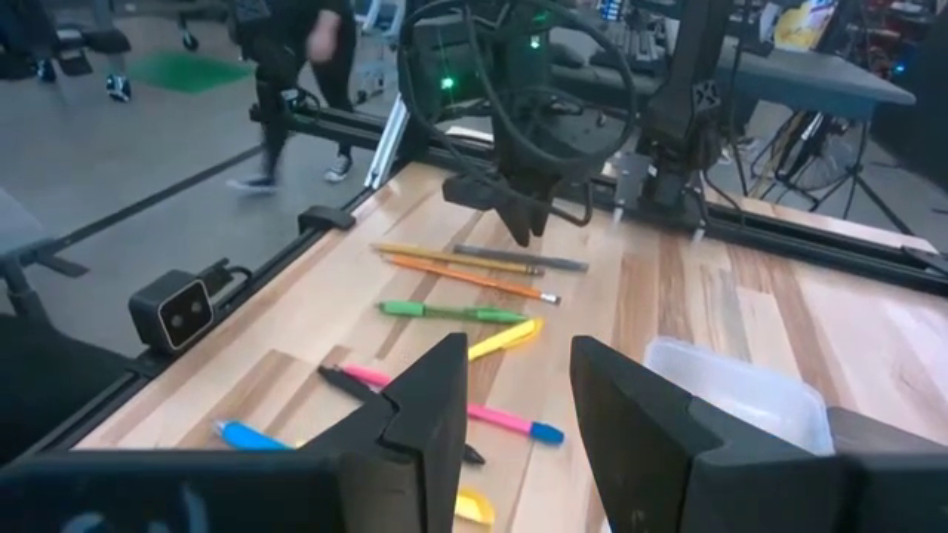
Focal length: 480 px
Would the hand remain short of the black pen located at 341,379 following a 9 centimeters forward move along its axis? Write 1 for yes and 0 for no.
1
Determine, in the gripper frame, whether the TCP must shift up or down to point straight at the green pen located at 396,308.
The gripper should go down.
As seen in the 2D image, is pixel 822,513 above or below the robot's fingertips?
Pixel 822,513 appears below the robot's fingertips in the 2D image.
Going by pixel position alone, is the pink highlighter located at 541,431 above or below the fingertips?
The pink highlighter located at 541,431 appears below the fingertips in the picture.
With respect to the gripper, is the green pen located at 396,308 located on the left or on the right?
My answer: left.
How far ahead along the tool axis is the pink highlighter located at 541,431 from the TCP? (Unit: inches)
The pink highlighter located at 541,431: 7.4 inches.
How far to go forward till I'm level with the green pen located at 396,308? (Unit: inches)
11.8 inches ahead.
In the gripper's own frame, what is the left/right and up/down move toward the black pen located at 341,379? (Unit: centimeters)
It's 11.3 centimeters left and 15.1 centimeters down.
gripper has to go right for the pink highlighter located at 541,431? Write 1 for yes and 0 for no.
1
